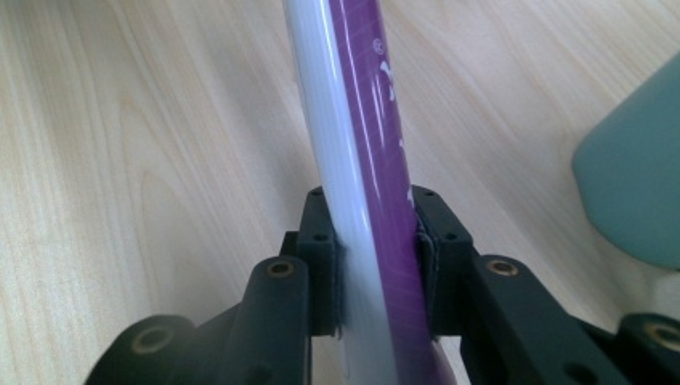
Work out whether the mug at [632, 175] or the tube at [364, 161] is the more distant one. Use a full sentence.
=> Of the mug at [632, 175] and the tube at [364, 161], the one farther from the camera is the mug.
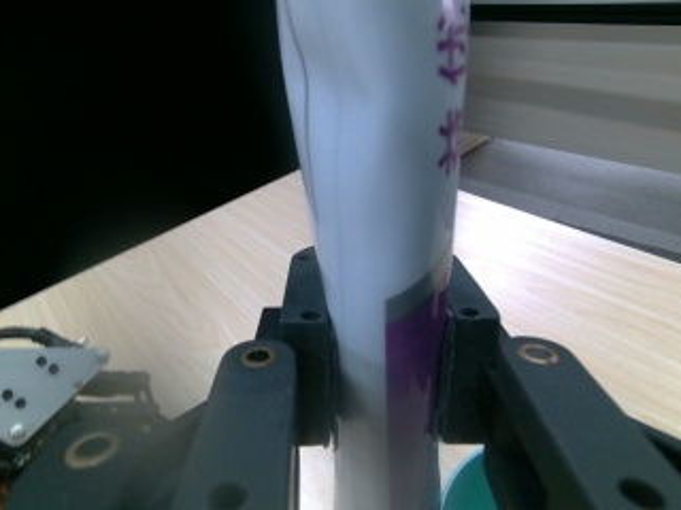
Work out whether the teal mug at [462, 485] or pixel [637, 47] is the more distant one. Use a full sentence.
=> Of the teal mug at [462, 485] and pixel [637, 47], the one farther from the camera is pixel [637, 47].
